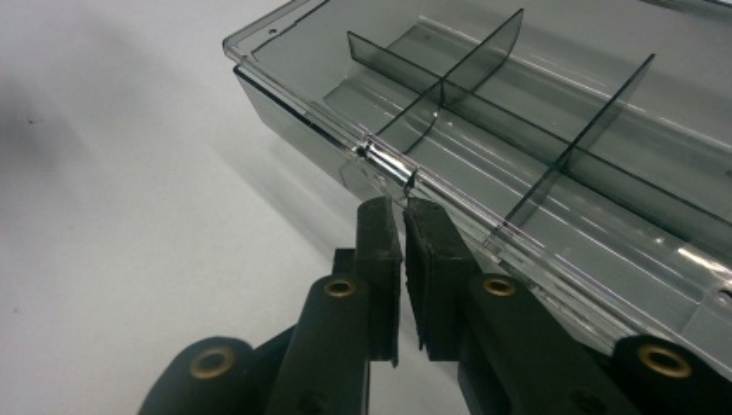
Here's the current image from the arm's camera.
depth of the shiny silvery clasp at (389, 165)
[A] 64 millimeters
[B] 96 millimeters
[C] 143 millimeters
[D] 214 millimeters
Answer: B
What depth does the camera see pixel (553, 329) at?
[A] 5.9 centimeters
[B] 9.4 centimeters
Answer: A
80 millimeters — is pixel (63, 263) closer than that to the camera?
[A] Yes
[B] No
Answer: B
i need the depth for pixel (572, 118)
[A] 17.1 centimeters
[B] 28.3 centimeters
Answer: A
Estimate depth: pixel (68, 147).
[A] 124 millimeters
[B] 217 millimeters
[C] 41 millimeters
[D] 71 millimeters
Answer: B
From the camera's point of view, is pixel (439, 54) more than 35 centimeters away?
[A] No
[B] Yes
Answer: A
